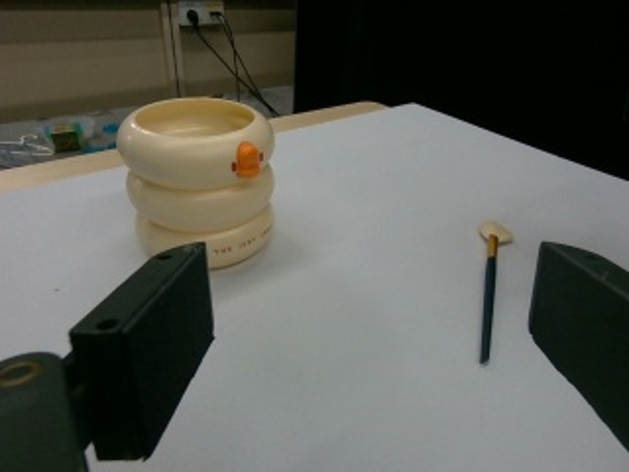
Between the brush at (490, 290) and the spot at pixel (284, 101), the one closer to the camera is the brush at (490, 290).
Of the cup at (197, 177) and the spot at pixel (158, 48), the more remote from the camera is the spot at pixel (158, 48).
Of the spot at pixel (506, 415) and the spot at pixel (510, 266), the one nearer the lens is the spot at pixel (506, 415).
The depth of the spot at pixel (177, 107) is 32.0 cm.
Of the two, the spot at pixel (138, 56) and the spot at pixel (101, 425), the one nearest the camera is the spot at pixel (101, 425).
